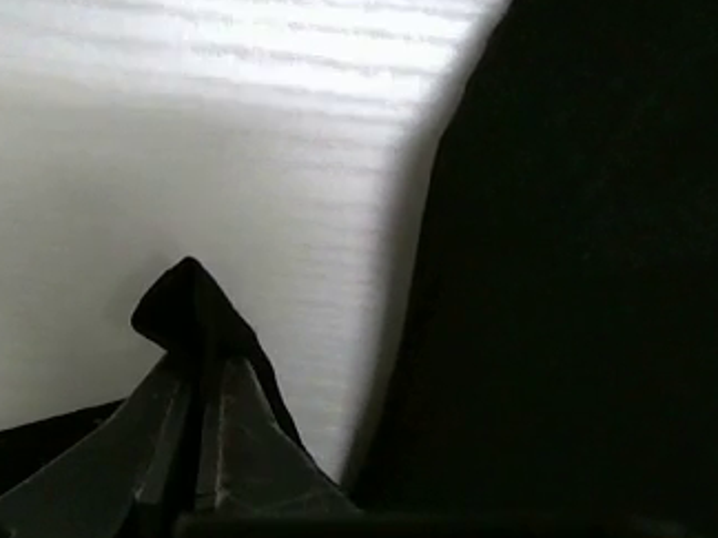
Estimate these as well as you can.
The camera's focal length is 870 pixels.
So how far is pixel column 25, row 145 from pixel column 415, row 260, in mm?

65mm.

How far back from the lens is pixel column 617, row 328, in mm?

153mm.

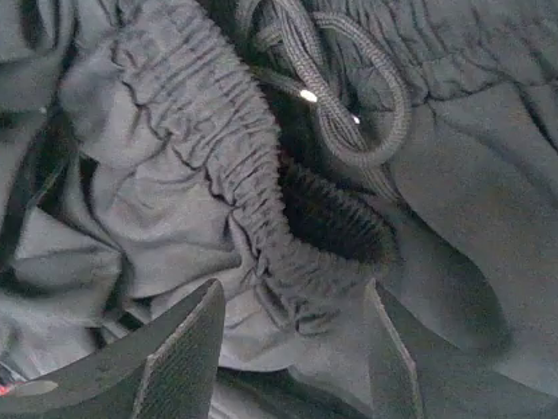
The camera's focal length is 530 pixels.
So how far is pixel column 557, row 148 from pixel column 513, row 87, in mm?

21mm.

How far back from the lens is pixel column 234, row 140, in mm?

172mm.

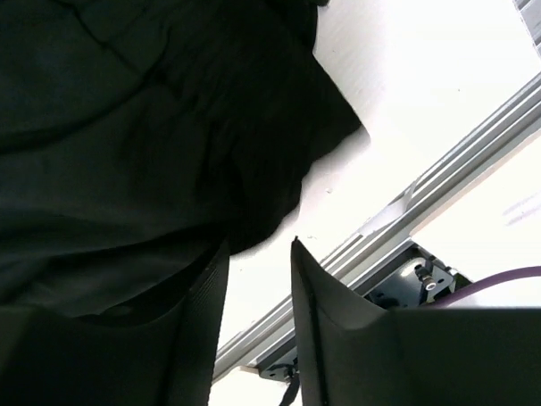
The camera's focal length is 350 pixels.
So how far is pixel column 175, row 77 from pixel column 384, row 6, in mm?

99mm.

How far back from the lens is pixel column 153, row 37, in mm?

139mm.

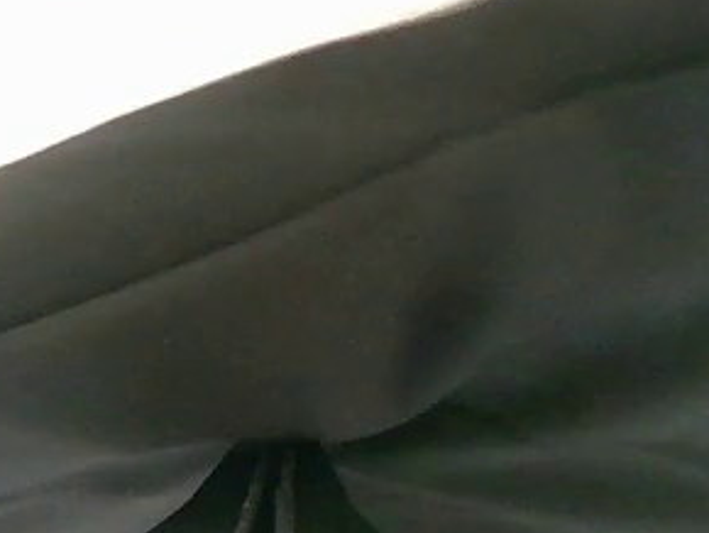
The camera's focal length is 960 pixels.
So how far is pixel column 297, row 319 from pixel column 583, row 382, in mm?

40mm.

How far back from the lens is pixel column 297, row 319, in mm?

126mm.

